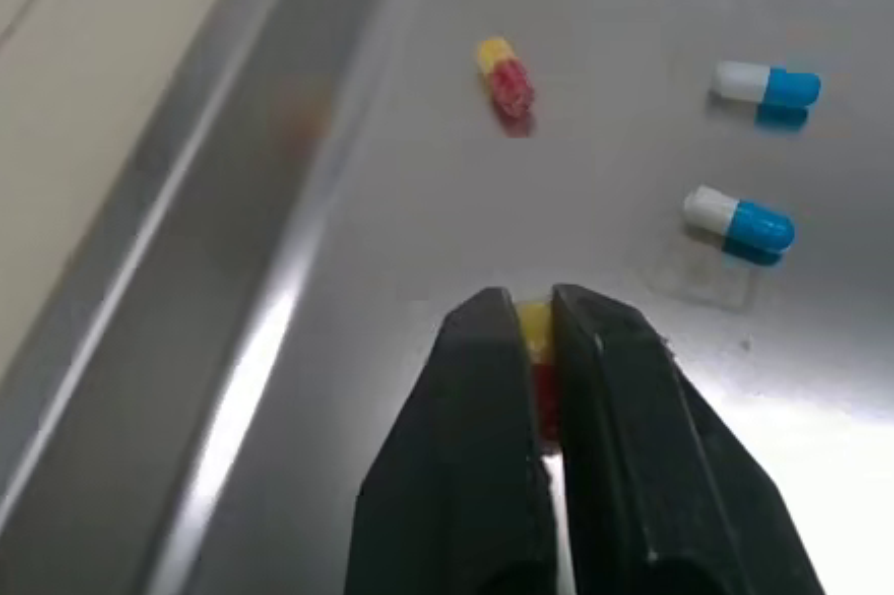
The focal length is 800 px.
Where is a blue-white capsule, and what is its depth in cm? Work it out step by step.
Location: (734, 220)
Edges: (686, 202), (793, 240)
Apparent size = sqrt((793 - 686)**2 + (240 - 202)**2) = 114 px
Real size ~ 2.0 cm
Depth = focal length * real size / apparent size = 800 * 2.0 / 114 = 14.0 cm
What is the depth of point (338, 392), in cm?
14.5
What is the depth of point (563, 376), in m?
0.089
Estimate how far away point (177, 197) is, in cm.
13.9
